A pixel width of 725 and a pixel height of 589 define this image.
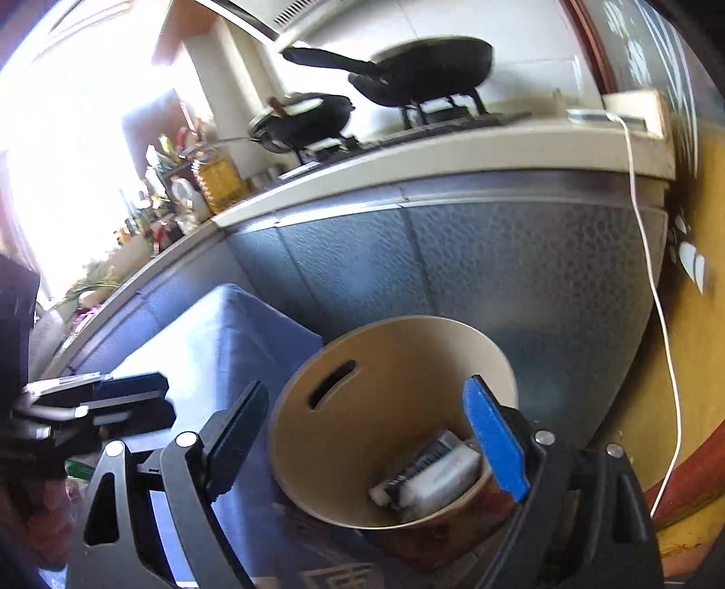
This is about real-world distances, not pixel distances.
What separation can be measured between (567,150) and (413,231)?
265mm

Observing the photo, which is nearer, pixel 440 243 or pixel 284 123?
pixel 440 243

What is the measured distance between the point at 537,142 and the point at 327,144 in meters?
0.735

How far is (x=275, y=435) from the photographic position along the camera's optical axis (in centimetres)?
21.3

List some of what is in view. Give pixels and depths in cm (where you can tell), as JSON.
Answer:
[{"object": "cartons", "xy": [435, 471], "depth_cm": 26.3}, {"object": "white cable", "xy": [652, 281]}, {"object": "bin", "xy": [385, 385], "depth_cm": 32.6}]

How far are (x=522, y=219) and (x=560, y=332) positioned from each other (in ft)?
0.613

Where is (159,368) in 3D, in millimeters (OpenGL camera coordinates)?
(-293, -87, -306)

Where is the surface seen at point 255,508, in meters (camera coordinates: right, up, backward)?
(-0.072, -0.131, -0.135)

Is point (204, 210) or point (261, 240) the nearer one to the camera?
point (261, 240)

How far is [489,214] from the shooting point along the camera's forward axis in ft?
1.053

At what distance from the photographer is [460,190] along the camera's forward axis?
326 mm

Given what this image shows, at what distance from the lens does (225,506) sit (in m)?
0.129

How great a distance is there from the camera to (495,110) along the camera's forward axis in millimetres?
580

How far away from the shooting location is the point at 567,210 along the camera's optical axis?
0.805 ft

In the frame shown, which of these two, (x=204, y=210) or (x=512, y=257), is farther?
(x=204, y=210)

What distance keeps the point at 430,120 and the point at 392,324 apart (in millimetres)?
422

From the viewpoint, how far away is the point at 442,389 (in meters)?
0.313

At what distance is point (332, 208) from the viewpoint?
1.629 ft
